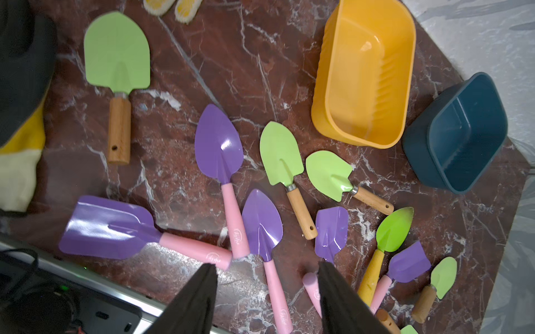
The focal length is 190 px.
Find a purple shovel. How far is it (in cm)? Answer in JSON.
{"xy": [218, 144], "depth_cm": 28.7}
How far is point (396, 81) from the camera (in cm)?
35.1
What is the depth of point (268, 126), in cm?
31.3
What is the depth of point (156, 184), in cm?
26.9
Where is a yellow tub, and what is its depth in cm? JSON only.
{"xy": [366, 57], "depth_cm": 38.1}
